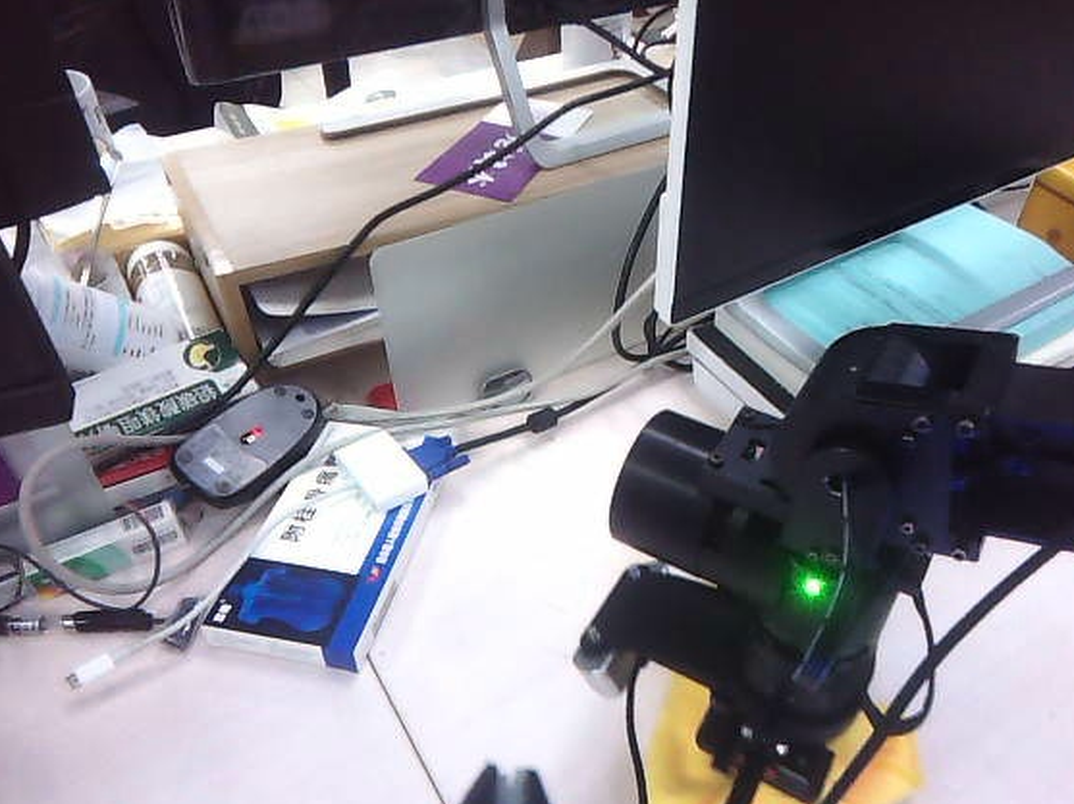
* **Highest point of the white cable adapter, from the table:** 38mm
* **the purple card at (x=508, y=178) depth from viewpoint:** 708mm
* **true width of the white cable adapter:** 42mm
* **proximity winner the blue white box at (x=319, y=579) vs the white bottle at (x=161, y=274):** the blue white box
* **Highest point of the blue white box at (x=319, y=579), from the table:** 24mm
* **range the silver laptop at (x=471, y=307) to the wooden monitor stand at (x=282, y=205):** 174mm
